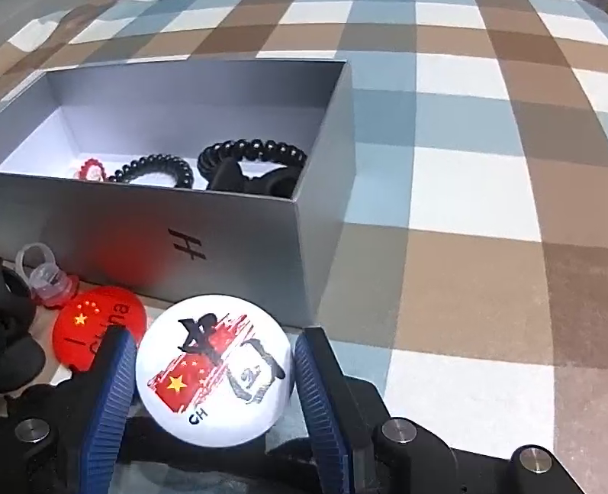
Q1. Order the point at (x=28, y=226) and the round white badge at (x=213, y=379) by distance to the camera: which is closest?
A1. The round white badge at (x=213, y=379).

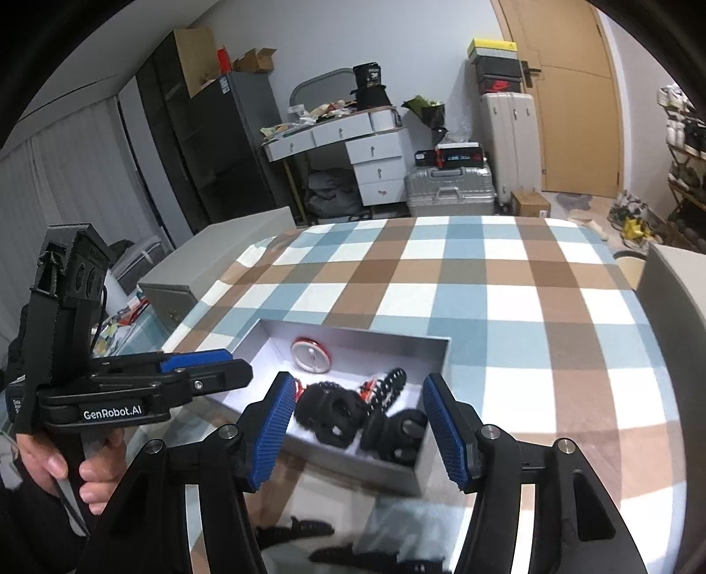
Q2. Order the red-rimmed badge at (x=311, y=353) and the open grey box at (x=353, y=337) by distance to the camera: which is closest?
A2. The open grey box.

